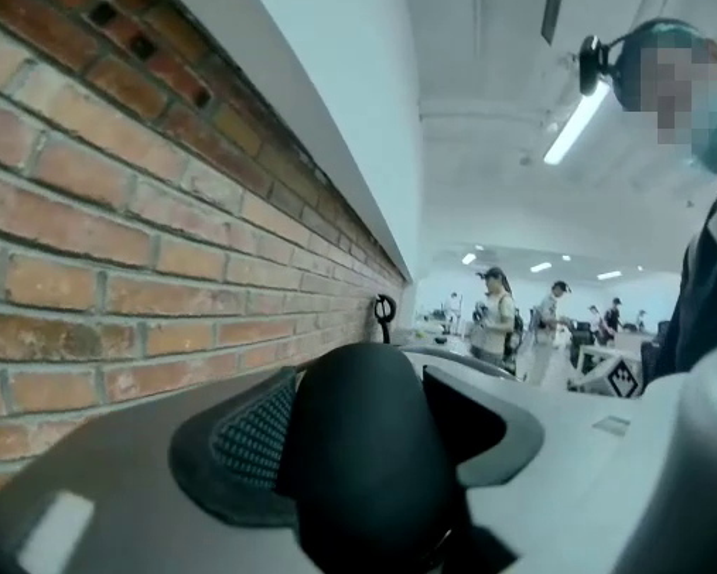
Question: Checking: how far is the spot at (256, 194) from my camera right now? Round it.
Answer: That's 0.4 metres.

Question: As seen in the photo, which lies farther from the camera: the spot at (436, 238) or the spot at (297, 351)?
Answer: Looks like the spot at (436, 238).

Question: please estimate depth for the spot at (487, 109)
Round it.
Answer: 1.3 metres.

